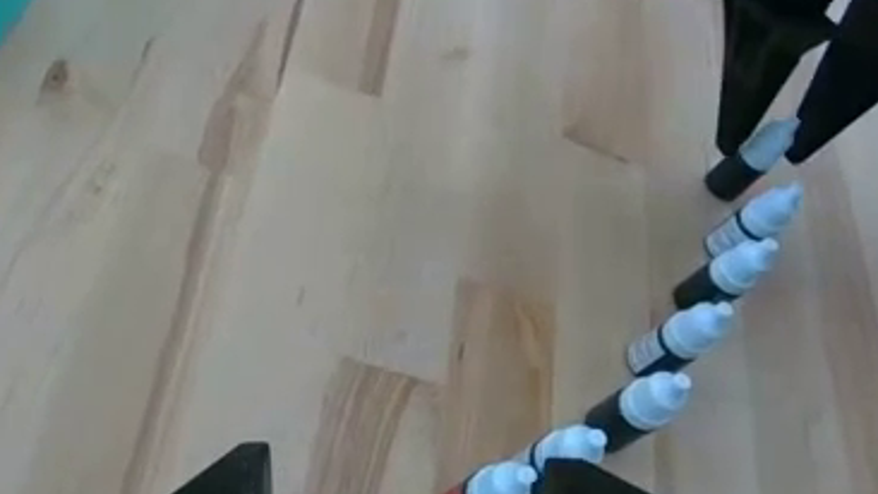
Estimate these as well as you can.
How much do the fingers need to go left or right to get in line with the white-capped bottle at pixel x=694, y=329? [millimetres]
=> right by 118 millimetres
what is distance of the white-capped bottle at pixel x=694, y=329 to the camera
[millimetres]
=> 282 millimetres
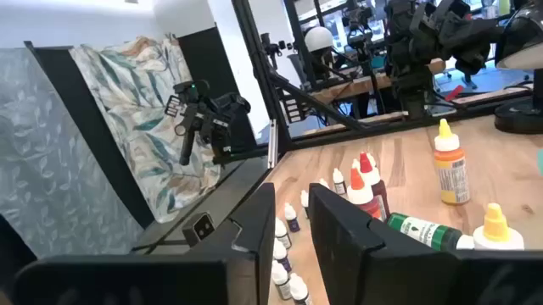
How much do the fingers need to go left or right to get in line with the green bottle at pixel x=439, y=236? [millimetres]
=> right by 168 millimetres
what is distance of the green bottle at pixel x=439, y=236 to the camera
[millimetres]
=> 290 millimetres
